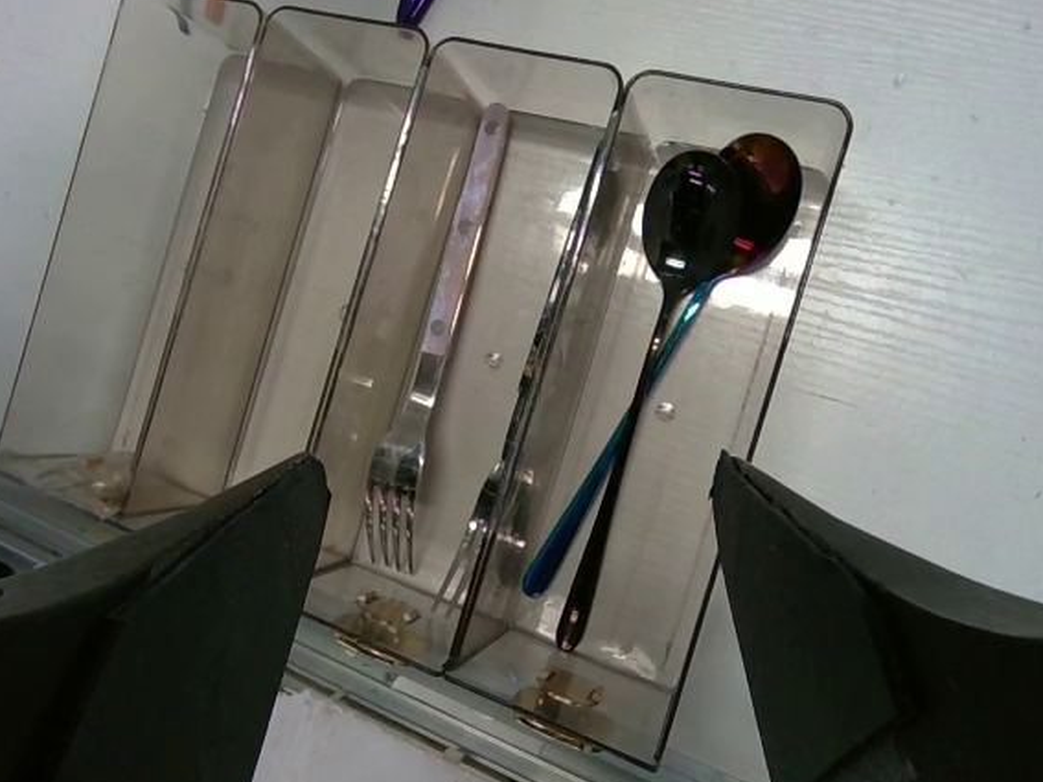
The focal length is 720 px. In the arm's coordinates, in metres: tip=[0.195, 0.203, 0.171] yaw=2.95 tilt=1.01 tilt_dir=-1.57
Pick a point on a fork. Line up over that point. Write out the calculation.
Fork: at (398, 457)
Going straight down, the gripper lands at: (645, 468)
Offset right in the image ≈ -0.107 m
Offset up in the image ≈ 0.004 m
Image right, in the arm's axes = (cos(yaw), sin(yaw)) = (cos(2.95), sin(2.95)) = (-0.982, 0.190)
Image up, in the arm's axes = (-sin(yaw), cos(yaw)) = (-0.190, -0.982)
Move = offset right · image right + offset up · image up = -0.107 · (-0.982, 0.190) + 0.004 · (-0.190, -0.982) = (0.104, -0.024) m
Target = tip + move = (0.195, 0.203) + (0.104, -0.024) = (0.299, 0.179) m
Length of the move = √(0.104² + (-0.024)²) = 0.107 m
Lined up already (within 0.02 m)? 0.107 ≥ 0.02, so no
